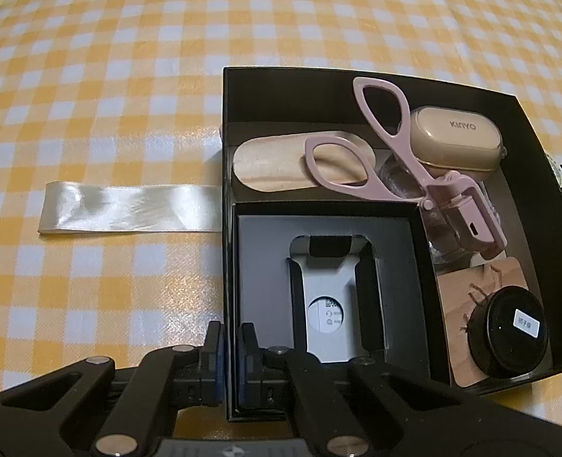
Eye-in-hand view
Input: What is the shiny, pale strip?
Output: It is a satin-like ribbon.
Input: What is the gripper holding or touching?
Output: the black box's left wall
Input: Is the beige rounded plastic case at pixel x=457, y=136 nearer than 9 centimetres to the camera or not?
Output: no
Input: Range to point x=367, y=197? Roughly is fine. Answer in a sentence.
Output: The estimated depth of point x=367, y=197 from the camera is 22 centimetres.
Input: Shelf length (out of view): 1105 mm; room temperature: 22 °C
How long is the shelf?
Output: 1105 mm
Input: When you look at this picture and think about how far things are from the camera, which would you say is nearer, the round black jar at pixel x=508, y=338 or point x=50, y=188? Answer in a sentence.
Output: Comparing the round black jar at pixel x=508, y=338 and point x=50, y=188, the smaller distance from the camera belongs to the round black jar at pixel x=508, y=338.
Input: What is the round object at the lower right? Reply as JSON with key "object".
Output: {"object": "black jar with a small white label"}
